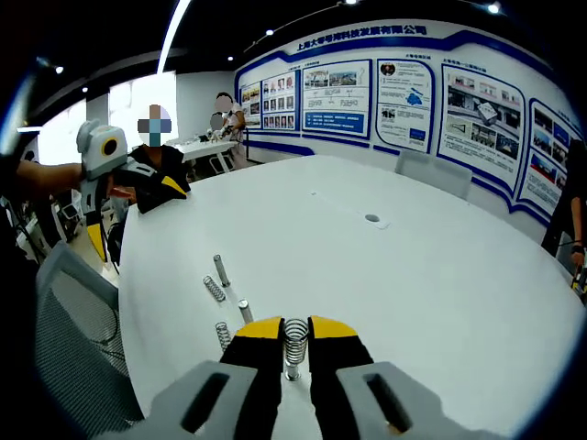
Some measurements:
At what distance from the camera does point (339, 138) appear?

Around 2.36 m.

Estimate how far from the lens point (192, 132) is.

Around 3.62 m.

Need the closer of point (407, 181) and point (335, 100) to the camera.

Point (407, 181).

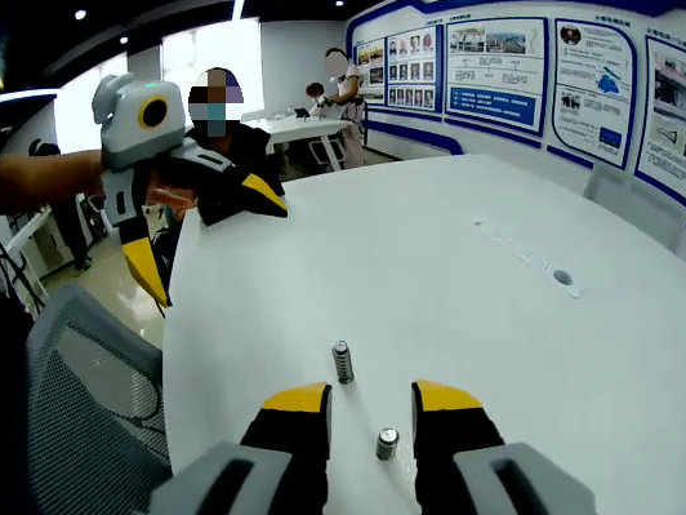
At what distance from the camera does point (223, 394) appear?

Around 0.25 m.

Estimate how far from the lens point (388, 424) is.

Around 0.22 m.

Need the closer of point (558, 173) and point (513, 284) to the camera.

Point (513, 284).

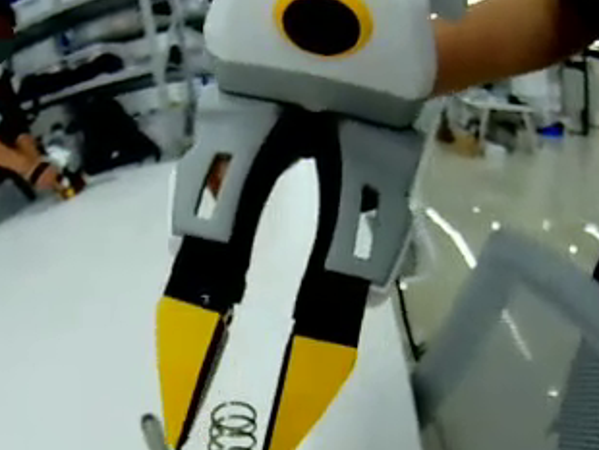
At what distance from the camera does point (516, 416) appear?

Around 0.25 m.

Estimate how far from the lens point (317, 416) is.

Around 0.11 m.

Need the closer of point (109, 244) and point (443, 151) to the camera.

Point (109, 244).

